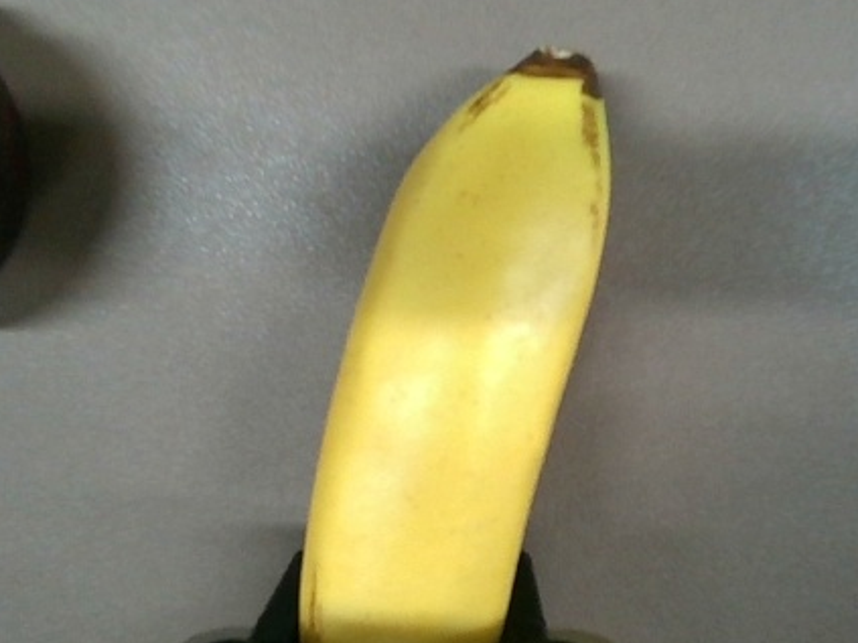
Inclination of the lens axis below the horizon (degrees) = 80
